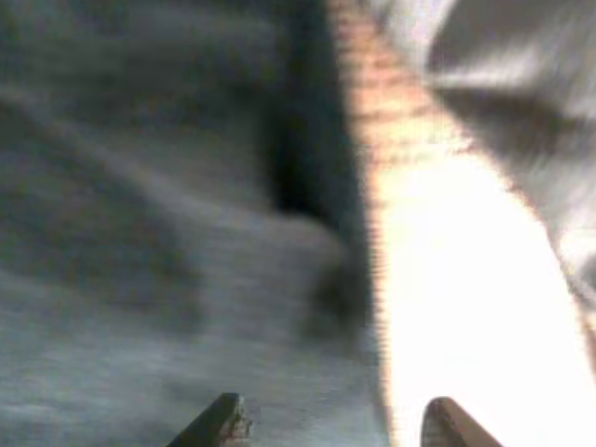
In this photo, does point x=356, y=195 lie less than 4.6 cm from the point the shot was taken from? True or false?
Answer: False
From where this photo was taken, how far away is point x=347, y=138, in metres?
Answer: Roughly 0.102 m.
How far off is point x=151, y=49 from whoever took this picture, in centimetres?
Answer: I'd say 10.1 cm.
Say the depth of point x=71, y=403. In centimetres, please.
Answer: I'd say 14.3 cm.
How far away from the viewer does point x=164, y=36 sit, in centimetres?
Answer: About 9.9 cm from the camera.
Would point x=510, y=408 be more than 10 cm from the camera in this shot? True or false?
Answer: True
